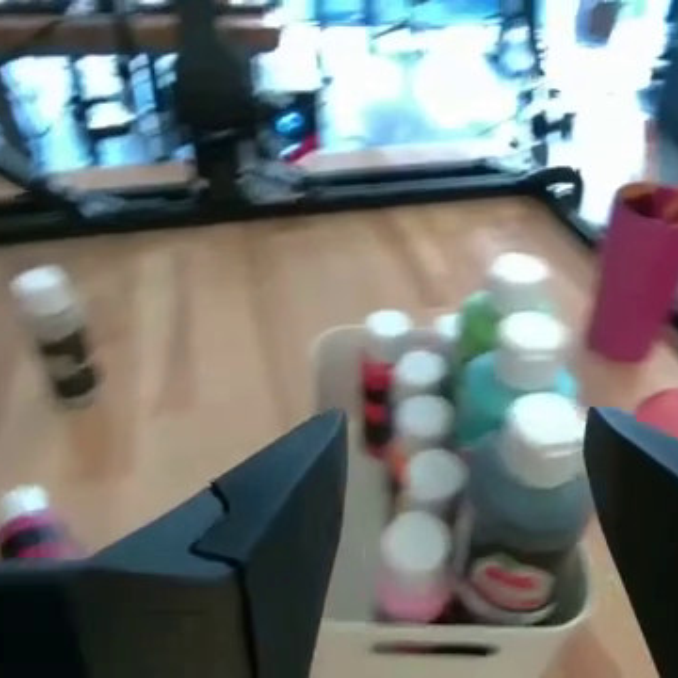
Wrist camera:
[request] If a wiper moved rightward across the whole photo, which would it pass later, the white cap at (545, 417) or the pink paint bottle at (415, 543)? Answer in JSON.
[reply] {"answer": "the white cap"}
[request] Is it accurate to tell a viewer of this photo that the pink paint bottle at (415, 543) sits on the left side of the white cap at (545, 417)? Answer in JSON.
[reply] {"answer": "yes"}
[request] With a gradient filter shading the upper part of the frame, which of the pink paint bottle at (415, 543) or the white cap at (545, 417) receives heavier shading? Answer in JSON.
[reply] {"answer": "the white cap"}
